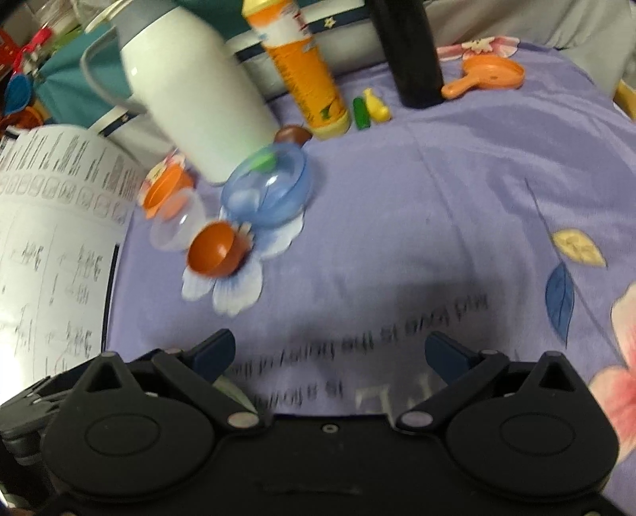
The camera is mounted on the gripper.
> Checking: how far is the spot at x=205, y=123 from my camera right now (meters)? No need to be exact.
0.32 metres
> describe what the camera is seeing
A black gripper is over a purple floral sheet with small toy dishes, a white jug, an orange bottle, a black bottle and an open book on it.
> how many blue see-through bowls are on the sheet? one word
One
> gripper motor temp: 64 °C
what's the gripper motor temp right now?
The gripper motor is at 64 °C.
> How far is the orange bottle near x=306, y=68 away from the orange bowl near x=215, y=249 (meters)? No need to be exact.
0.23 metres
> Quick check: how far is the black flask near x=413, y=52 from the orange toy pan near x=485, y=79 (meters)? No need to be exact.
0.11 metres
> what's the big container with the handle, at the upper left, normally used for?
It's normally used for holding and pouring drinks.
